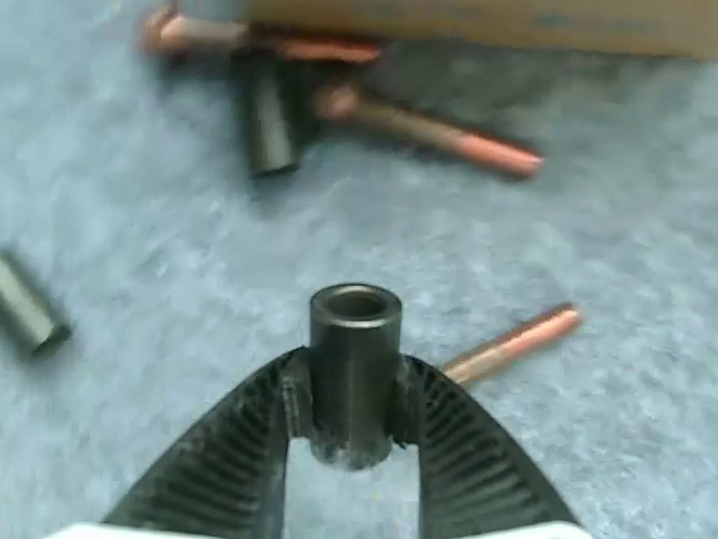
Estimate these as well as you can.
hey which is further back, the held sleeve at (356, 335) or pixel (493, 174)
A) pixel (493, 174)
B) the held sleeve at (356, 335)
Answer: A
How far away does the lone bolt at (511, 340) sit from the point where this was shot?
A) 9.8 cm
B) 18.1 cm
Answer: B
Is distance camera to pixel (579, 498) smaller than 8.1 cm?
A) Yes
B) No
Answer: B
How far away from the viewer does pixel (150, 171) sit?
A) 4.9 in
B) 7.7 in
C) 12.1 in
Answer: B
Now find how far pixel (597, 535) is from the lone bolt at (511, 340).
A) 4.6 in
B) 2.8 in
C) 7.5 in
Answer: B
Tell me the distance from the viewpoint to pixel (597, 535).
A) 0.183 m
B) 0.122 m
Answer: A
